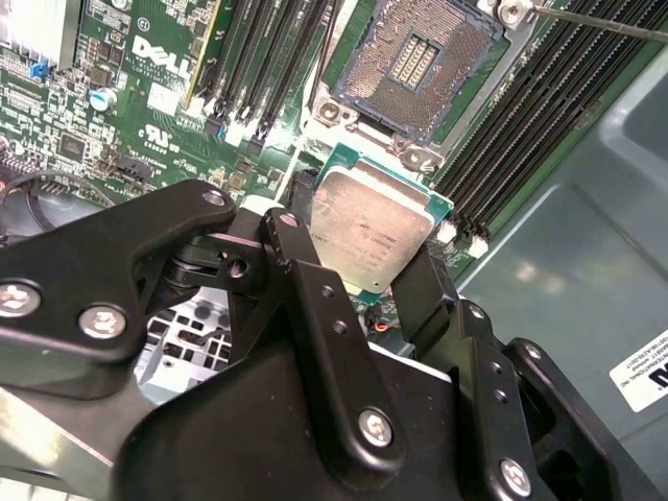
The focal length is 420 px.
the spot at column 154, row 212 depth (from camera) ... 0.095 m
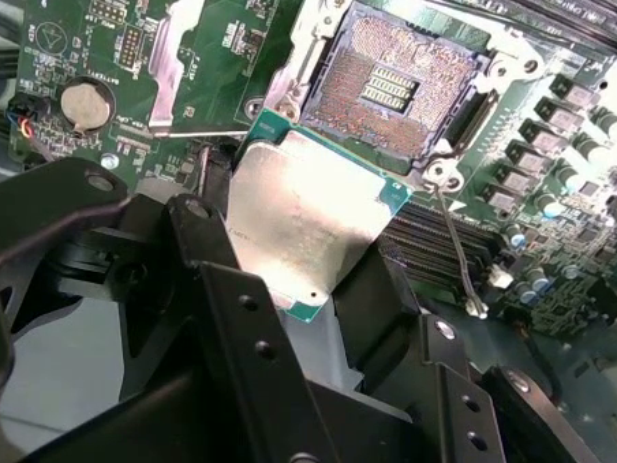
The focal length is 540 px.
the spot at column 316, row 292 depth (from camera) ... 0.156 m
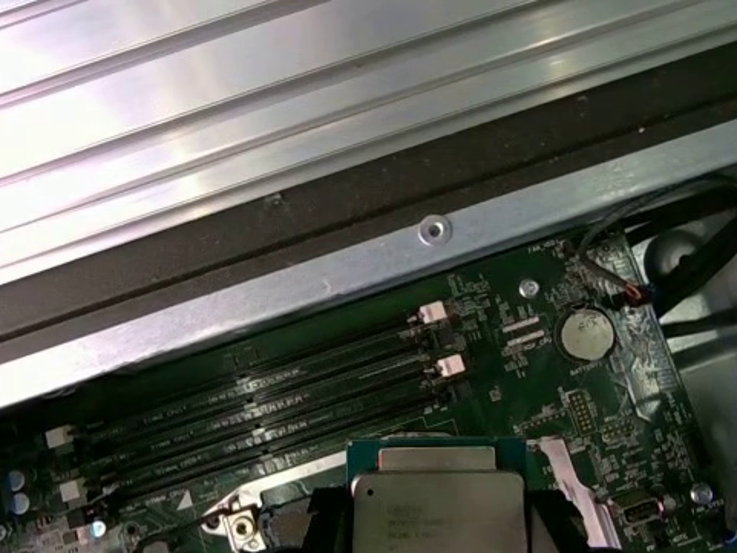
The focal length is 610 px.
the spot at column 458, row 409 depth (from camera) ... 0.237 m
